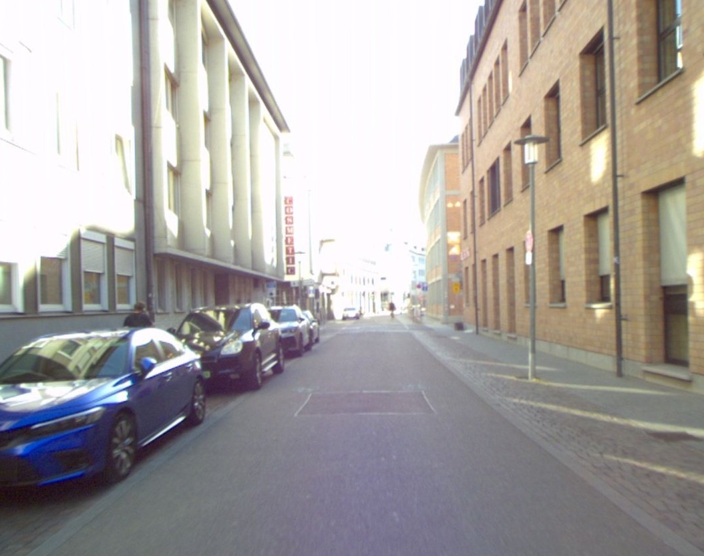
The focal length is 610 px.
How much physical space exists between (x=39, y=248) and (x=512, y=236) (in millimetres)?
15932

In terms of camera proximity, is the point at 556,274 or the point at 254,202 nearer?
the point at 556,274

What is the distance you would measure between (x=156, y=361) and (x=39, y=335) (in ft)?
13.7

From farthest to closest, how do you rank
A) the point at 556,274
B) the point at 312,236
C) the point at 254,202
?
the point at 312,236 → the point at 254,202 → the point at 556,274

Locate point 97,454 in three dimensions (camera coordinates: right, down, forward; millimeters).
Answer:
(-2211, 1539, 5232)

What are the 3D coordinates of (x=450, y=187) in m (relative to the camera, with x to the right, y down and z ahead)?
(7.60, -6.93, 47.46)

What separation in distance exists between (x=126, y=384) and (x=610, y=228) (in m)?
10.1

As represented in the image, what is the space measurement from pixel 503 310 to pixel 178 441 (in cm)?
1792

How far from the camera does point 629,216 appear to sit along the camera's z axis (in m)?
11.6

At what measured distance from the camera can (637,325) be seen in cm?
1130

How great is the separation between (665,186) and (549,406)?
4.22m

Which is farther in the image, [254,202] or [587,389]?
[254,202]

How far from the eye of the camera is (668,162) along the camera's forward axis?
1010 centimetres

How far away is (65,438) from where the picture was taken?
16.6 ft

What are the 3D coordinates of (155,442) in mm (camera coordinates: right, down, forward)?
(-2207, 1855, 6763)

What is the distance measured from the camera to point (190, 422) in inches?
316

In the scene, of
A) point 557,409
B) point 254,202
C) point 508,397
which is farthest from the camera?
point 254,202

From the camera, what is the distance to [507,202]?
911 inches

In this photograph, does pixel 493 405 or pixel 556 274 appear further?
pixel 556 274

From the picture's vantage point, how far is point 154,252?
15.5 metres

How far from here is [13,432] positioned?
493cm

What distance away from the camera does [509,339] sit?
22824 mm

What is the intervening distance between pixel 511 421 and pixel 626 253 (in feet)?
16.9
